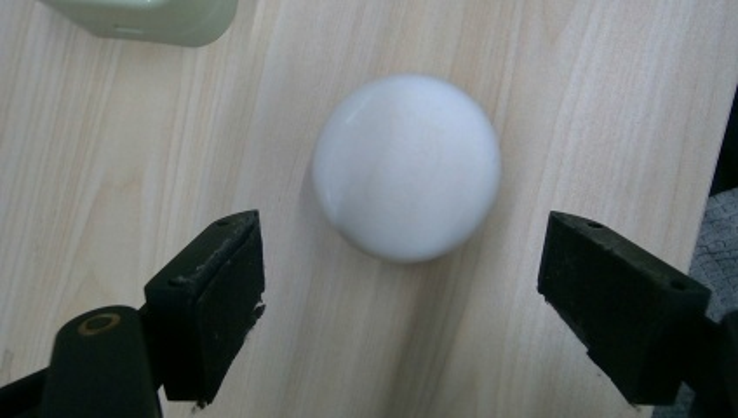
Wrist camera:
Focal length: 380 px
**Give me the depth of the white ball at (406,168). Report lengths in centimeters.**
12.3 cm

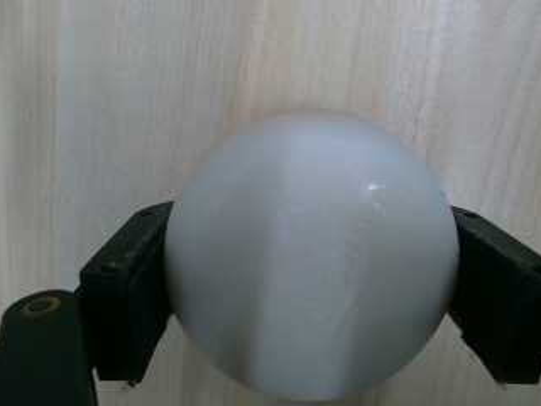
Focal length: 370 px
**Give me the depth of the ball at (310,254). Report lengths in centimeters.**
7.2 cm

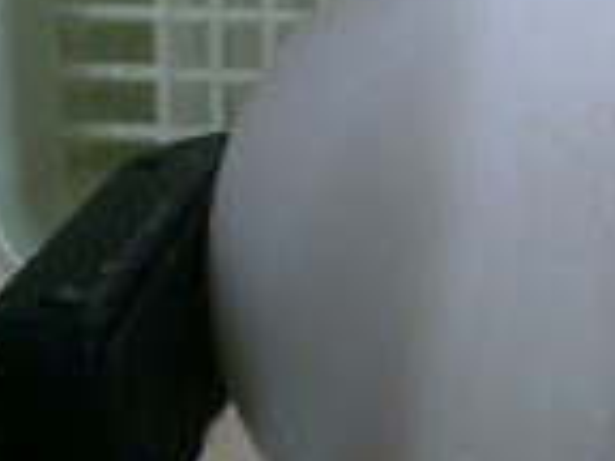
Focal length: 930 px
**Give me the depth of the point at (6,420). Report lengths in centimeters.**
7.4 cm

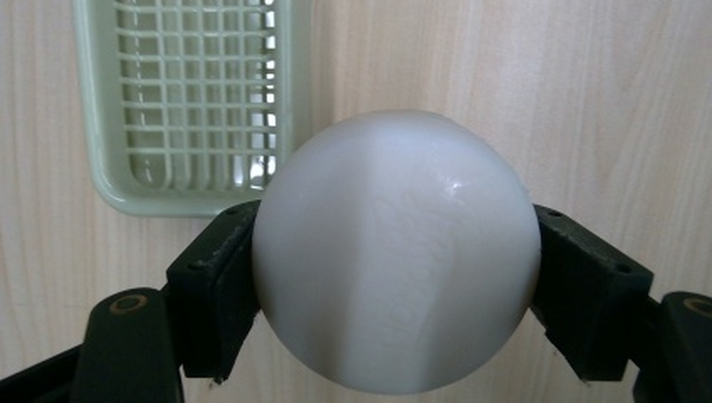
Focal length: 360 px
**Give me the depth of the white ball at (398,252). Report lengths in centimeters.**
7.3 cm

